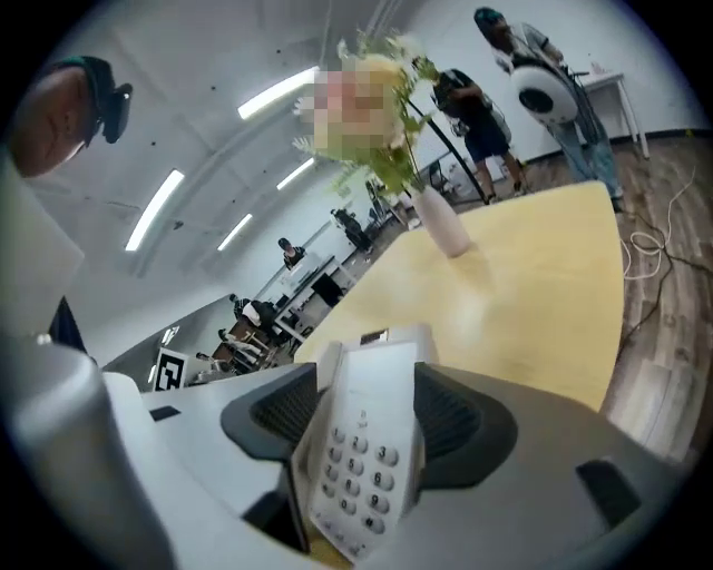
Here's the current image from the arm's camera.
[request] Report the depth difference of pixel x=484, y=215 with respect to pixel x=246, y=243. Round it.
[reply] -15 feet.
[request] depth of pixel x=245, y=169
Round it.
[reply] 10 feet.
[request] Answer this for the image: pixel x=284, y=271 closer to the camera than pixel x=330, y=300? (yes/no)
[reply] No.
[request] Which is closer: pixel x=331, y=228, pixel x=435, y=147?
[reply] Pixel x=435, y=147.
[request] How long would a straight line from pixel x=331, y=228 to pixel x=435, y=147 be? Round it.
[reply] 16 feet.
